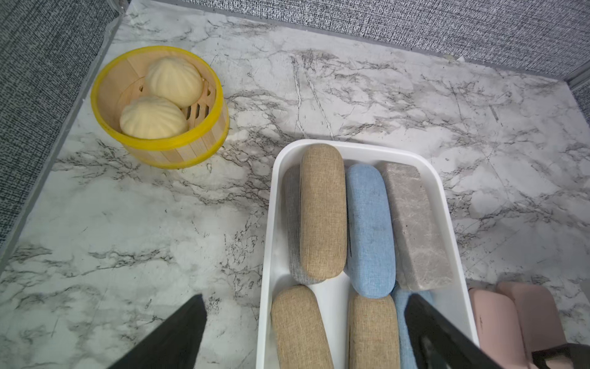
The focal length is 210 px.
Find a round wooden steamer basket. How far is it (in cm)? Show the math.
Position in the image: (179, 151)
Edges: (125, 148), (203, 61)
Apparent size = √((203 − 125)² + (148 − 61)²) = 117 px
Physical size ≈ 15.9 cm
Depth = focal length × physical size ÷ apparent size = 210 × 15.9 ÷ 117 = 28.5 cm
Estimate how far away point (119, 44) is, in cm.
36.7
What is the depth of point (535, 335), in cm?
28.5
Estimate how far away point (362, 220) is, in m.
0.247
